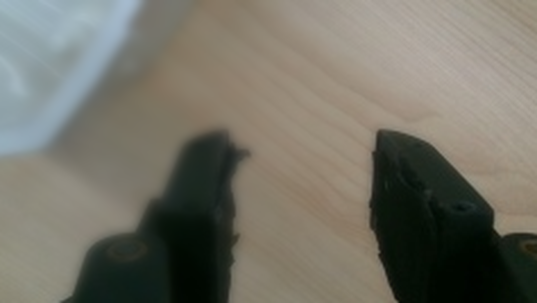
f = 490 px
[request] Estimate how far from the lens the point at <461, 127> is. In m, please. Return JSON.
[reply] {"result_m": 0.264}
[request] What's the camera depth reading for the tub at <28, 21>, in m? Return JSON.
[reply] {"result_m": 0.248}
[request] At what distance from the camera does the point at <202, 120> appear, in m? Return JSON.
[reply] {"result_m": 0.260}
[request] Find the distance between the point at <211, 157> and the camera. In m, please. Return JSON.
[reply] {"result_m": 0.091}
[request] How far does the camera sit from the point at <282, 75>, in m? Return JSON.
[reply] {"result_m": 0.256}
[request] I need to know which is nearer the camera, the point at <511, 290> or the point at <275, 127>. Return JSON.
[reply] {"result": "point at <511, 290>"}
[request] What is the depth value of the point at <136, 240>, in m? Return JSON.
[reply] {"result_m": 0.071}
